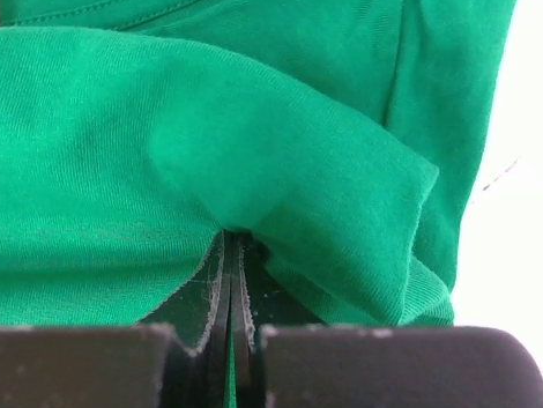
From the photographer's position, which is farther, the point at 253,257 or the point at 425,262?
the point at 425,262

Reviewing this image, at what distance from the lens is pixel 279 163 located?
0.386 feet

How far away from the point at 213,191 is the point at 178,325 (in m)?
0.051

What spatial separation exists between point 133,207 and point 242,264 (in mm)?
38

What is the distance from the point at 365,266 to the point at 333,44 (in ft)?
0.217

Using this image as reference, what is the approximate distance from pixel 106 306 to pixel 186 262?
2.7cm

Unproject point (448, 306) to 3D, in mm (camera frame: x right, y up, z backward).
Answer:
(56, -32, -148)

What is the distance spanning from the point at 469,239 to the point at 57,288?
143mm

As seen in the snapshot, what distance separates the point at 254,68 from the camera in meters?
0.120

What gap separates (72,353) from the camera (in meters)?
0.033

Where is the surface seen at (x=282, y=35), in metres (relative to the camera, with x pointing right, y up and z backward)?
(0.003, 0.051, -0.134)

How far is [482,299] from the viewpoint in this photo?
0.178 meters

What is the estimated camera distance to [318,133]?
11.9 cm

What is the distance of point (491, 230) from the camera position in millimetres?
172

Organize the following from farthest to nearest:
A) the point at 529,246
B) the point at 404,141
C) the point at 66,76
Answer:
the point at 529,246 → the point at 404,141 → the point at 66,76

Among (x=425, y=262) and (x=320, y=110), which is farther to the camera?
(x=425, y=262)

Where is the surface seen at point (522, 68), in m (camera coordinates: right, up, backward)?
(0.087, 0.047, -0.159)

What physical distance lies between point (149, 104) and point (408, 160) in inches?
2.87

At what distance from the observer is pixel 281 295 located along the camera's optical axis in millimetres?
94

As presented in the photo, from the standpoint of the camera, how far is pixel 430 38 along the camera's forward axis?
0.133 metres

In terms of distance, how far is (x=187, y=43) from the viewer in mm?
121

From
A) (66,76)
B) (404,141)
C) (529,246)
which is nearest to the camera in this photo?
(66,76)

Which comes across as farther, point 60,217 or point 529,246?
point 529,246
